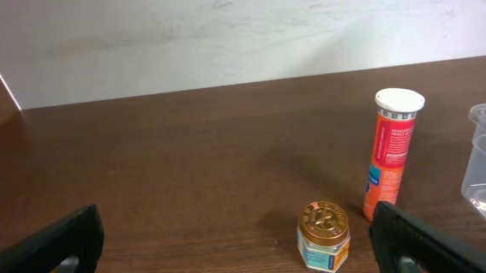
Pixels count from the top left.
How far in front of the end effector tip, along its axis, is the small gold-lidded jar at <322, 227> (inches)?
3.6 inches
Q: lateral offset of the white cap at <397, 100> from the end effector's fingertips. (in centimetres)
right by 12.5 centimetres
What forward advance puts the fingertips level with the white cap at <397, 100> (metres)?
0.133 metres
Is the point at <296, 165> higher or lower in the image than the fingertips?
higher
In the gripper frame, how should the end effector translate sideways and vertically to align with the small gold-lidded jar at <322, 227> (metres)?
right by 0.067 metres / down by 0.102 metres
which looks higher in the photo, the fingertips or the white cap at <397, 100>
the white cap at <397, 100>
